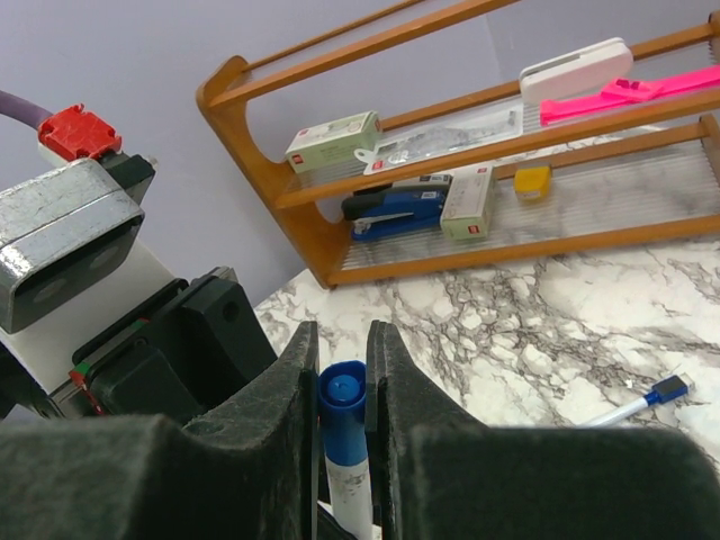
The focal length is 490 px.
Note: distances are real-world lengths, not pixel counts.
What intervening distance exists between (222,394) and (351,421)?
8.2cm

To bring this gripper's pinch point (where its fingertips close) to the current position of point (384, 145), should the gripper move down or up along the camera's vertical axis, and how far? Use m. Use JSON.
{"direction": "up", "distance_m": 0.159}

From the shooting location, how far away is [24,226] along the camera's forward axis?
0.402 ft

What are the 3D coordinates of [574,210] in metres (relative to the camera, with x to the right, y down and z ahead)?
(0.253, -0.070, 0.567)

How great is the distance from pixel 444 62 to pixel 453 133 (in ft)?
1.16

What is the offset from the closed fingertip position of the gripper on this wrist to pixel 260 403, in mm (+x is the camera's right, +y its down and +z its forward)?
(-15, 4, -63)

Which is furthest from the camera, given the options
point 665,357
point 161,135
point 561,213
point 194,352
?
point 161,135

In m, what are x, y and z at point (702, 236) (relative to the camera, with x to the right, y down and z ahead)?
(0.337, -0.033, 0.467)

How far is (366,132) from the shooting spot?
559mm

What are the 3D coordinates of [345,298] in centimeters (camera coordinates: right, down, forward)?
(-1.8, 3.8, 64.0)

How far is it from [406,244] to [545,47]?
1.211ft

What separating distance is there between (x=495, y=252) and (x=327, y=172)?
0.22m

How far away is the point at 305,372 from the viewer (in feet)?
0.33

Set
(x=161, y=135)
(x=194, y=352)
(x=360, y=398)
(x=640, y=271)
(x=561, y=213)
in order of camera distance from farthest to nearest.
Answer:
(x=161, y=135)
(x=561, y=213)
(x=640, y=271)
(x=194, y=352)
(x=360, y=398)

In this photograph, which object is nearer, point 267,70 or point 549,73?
point 549,73

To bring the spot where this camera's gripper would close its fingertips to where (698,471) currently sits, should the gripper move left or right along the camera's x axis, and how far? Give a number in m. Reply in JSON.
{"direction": "right", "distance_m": 0.025}

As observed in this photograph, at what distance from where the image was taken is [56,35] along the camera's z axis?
53.9 cm

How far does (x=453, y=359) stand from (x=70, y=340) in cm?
39.5

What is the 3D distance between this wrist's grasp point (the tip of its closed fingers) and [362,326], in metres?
0.44

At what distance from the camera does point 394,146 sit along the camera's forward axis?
53.5cm

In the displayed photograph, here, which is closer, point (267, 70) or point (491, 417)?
point (491, 417)

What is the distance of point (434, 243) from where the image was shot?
63.6 cm

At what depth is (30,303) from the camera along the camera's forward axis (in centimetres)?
13.3

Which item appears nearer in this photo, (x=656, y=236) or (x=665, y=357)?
(x=665, y=357)

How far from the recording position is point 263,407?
0.273 ft

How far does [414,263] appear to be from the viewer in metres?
0.60
